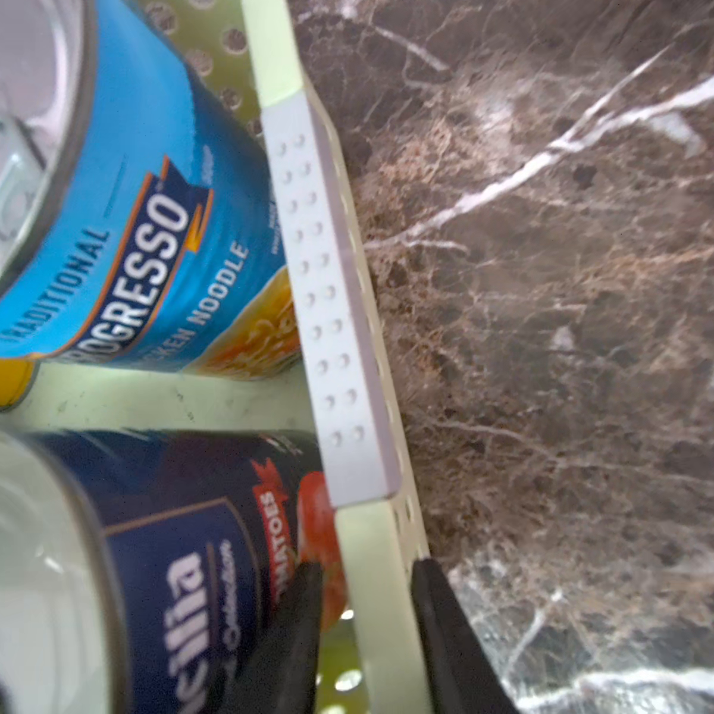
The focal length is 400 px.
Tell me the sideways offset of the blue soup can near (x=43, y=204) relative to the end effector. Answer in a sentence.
The horizontal offset in the image from the tool tip to the blue soup can near (x=43, y=204) is 53 mm to the left.
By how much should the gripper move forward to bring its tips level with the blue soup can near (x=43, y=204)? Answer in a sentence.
The remaining forward travel before the fingers are even with the blue soup can near (x=43, y=204) is 6 mm.
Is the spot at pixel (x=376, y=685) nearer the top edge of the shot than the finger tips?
No.
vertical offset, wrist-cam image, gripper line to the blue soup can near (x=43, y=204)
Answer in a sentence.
In the eye-in-hand camera, the up/down gap between the gripper's aim and the blue soup can near (x=43, y=204) is 80 mm up.
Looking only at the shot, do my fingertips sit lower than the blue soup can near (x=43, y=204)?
Yes.
